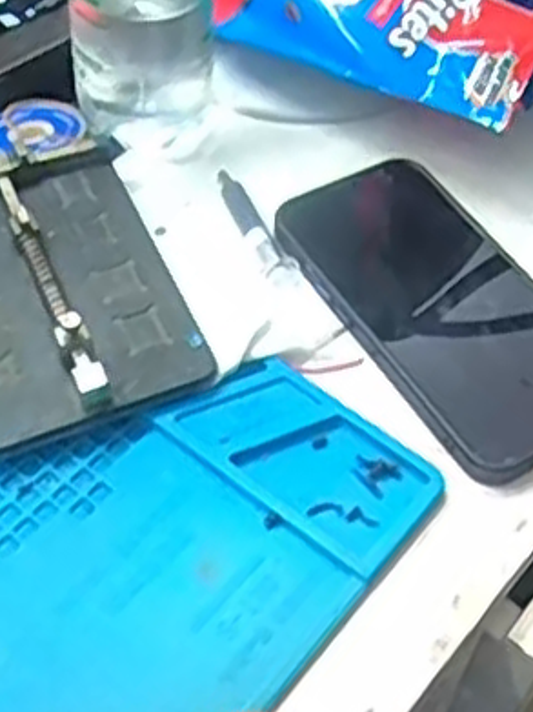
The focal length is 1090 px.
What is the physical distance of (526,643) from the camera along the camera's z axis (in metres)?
0.370

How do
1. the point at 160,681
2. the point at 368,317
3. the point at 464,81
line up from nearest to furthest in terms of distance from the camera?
the point at 160,681 < the point at 368,317 < the point at 464,81

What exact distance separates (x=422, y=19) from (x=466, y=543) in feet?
0.780

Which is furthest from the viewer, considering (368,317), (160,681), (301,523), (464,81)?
(464,81)

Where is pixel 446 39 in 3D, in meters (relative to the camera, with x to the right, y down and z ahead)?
(0.081, -0.142, 0.479)

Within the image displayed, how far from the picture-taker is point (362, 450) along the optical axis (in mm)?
389

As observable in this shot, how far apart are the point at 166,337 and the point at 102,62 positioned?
0.125 meters

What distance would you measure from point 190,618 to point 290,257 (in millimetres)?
155

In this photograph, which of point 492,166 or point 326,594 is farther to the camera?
point 492,166

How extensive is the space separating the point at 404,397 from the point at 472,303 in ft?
0.161

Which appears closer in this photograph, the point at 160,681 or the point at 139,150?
the point at 160,681

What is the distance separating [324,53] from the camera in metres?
0.497

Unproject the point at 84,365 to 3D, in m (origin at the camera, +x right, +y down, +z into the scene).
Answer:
(-0.062, 0.003, 0.384)

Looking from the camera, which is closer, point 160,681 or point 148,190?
point 160,681

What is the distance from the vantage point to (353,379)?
0.418 metres

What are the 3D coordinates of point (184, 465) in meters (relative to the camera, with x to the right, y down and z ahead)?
(-0.028, 0.037, 0.383)

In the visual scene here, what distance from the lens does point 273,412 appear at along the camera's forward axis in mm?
396

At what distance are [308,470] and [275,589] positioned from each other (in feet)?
0.154

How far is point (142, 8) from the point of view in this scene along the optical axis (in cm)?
48.0

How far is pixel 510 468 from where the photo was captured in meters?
0.379

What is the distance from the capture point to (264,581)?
0.358 m

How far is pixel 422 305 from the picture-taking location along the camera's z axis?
1.393 feet

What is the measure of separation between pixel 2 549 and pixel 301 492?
0.099 m
